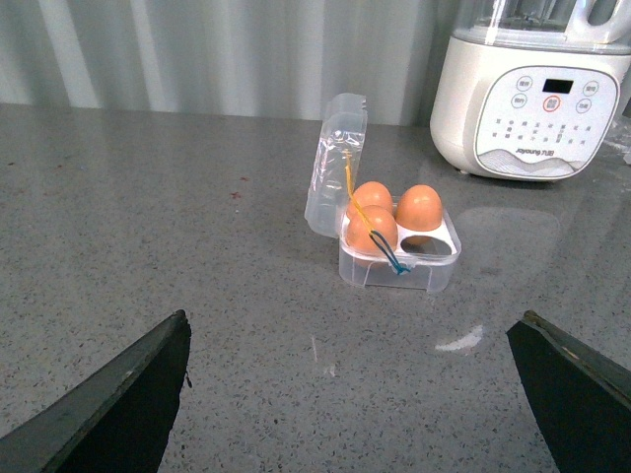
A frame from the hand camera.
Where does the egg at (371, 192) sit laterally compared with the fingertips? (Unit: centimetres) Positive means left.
-4.1
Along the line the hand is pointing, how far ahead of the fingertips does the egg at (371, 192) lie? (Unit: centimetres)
24.4
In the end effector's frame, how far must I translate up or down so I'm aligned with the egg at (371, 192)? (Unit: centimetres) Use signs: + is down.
6.6
